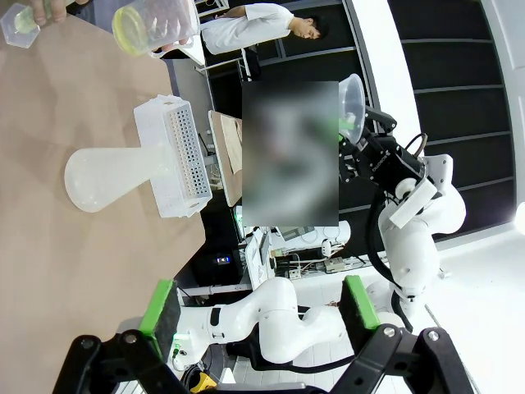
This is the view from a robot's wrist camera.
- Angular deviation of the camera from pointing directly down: 82 degrees
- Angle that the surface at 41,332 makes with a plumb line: 90 degrees
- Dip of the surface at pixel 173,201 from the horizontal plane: 84 degrees
